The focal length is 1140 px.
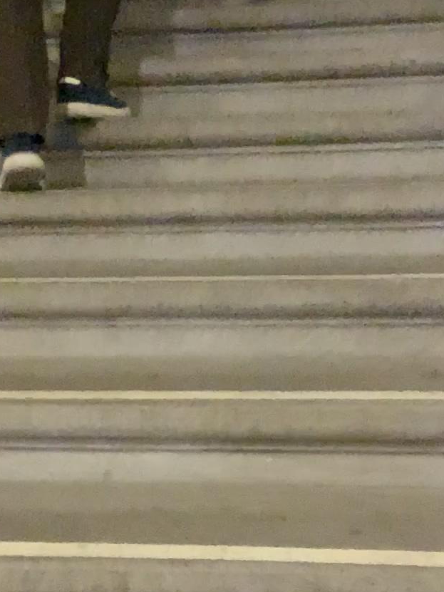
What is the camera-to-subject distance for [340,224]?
7.89ft

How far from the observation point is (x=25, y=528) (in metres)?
1.71

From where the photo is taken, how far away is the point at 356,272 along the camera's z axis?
2.24 metres

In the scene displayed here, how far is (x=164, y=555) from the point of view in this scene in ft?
5.25

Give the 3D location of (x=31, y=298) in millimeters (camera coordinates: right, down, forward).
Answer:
(-377, 6, 2247)

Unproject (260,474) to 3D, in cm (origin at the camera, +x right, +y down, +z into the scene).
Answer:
(6, 29, 184)

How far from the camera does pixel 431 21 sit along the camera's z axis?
3082mm

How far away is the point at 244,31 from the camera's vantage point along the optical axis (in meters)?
3.14

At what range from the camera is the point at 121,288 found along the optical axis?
2.26 m

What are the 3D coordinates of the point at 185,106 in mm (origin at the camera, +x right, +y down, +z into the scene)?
(-91, -471, 2879)

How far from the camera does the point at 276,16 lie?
3.20 meters

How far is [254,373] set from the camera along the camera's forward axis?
1981 millimetres
